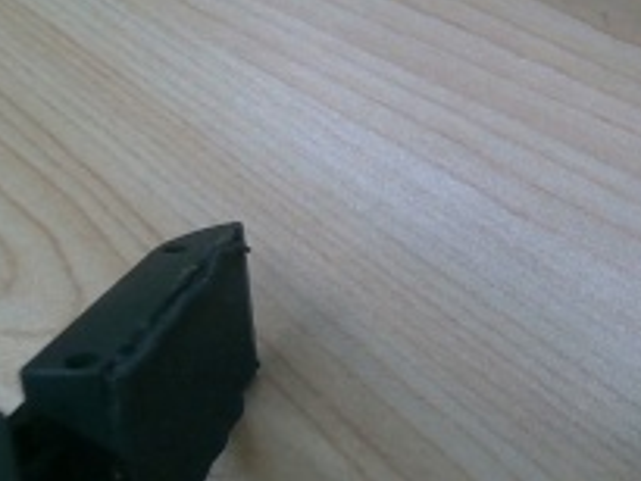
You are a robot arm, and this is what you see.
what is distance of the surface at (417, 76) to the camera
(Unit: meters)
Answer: 0.126 meters
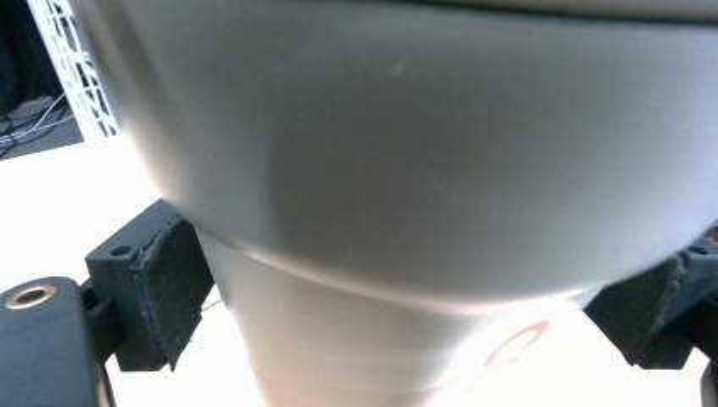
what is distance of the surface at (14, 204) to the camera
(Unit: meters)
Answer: 0.331 meters
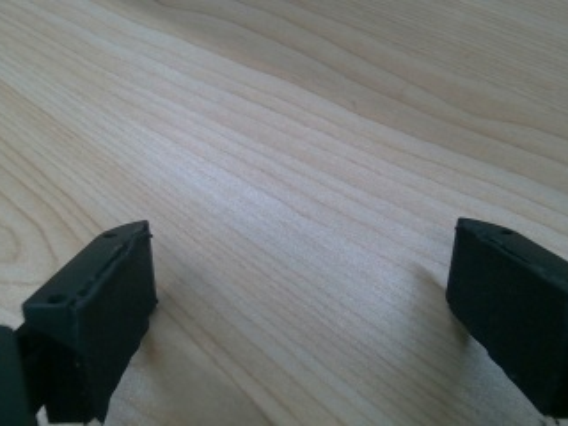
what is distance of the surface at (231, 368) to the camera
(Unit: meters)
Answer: 0.093 meters
